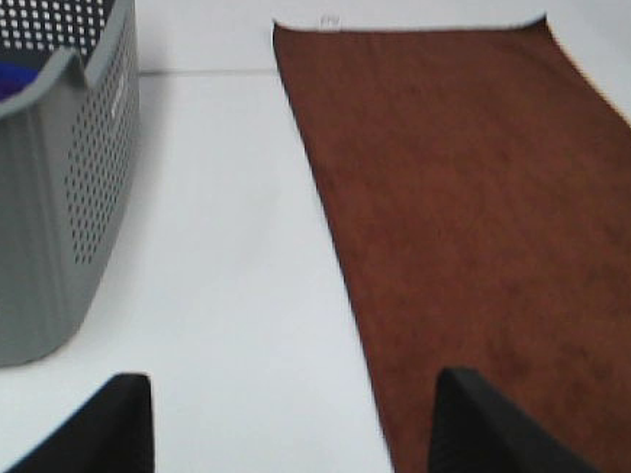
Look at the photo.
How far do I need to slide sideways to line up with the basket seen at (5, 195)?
0.138 m to the left.
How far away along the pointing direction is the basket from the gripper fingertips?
0.241 m.
